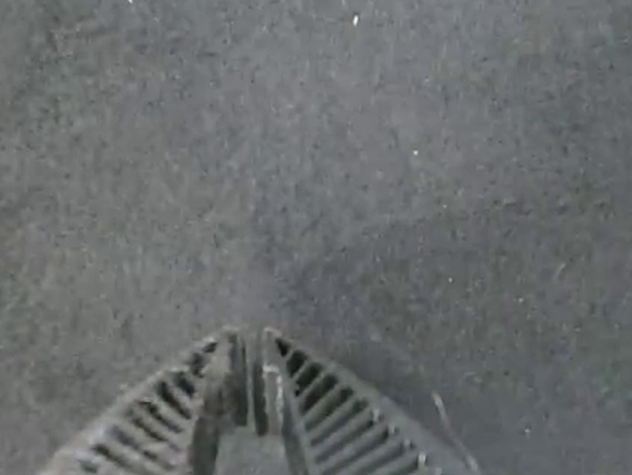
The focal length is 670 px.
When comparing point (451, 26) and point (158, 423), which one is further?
point (451, 26)

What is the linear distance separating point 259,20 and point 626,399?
112mm

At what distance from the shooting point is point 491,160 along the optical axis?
0.145m

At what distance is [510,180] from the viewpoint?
0.476 ft

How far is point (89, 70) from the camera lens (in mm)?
146

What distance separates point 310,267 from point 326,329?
0.014m

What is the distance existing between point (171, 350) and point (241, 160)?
0.142 feet

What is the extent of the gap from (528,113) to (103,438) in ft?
0.349

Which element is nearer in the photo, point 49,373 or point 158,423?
point 158,423

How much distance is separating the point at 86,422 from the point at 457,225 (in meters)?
0.089

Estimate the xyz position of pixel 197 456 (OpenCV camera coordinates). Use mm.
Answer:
(-17, 32, 97)

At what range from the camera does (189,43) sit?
147mm

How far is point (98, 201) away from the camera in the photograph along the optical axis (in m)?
0.144

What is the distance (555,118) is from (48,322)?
0.381ft

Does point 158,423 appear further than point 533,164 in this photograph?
No

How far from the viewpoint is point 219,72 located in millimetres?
147

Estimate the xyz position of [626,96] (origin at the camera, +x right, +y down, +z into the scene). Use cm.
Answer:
(6.6, -3.0, 14.7)

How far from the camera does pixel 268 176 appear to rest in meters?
0.145

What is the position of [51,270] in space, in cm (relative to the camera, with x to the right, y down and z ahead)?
(-5.6, 0.7, 14.3)

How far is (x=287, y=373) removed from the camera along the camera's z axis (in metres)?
0.116

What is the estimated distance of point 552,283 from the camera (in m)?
0.144
